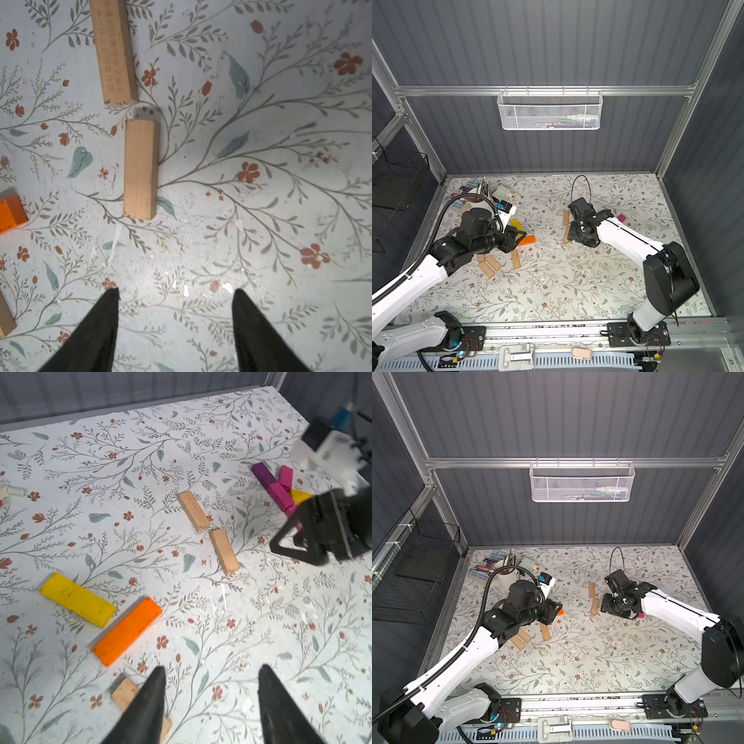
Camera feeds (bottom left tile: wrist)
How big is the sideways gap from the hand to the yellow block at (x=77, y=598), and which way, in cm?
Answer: 16.9 cm to the left to line up with the yellow block at (x=77, y=598).
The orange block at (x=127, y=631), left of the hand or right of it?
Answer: Left for the orange block at (x=127, y=631).
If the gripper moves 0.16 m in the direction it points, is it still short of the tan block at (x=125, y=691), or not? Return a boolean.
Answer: false
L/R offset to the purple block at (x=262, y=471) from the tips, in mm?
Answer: It's 115 mm to the right.
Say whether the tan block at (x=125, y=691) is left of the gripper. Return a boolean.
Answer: true
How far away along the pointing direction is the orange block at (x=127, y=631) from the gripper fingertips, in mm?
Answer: 135 mm in the pointing direction.
